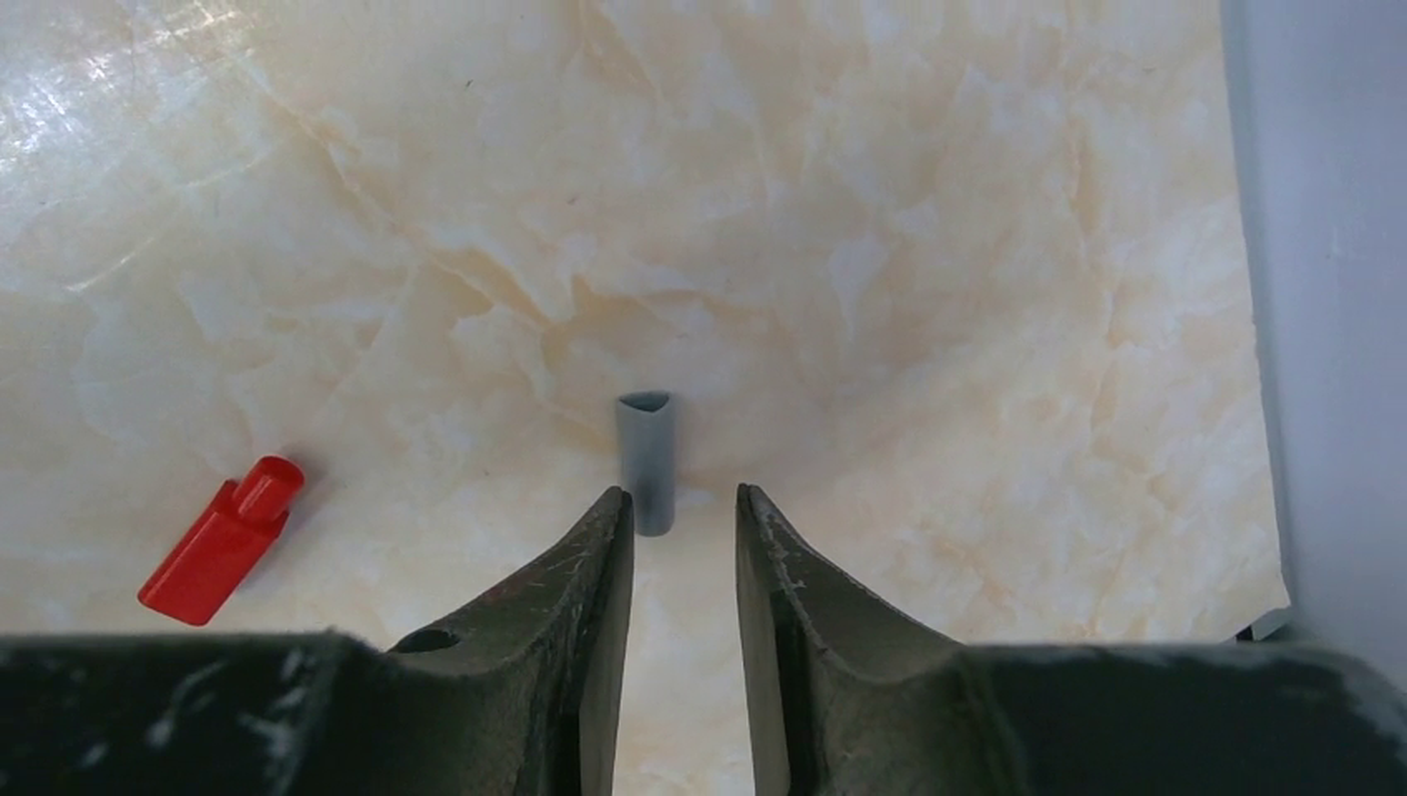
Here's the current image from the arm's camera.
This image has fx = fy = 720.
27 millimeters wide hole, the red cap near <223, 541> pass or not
yes
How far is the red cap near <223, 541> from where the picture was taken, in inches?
Roughly 5.2 inches.
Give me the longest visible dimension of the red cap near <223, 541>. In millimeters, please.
It's 37 millimeters long.
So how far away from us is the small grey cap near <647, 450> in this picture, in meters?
Roughly 0.159 meters.
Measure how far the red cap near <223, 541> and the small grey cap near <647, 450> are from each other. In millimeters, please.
Somewhere around 83 millimeters.
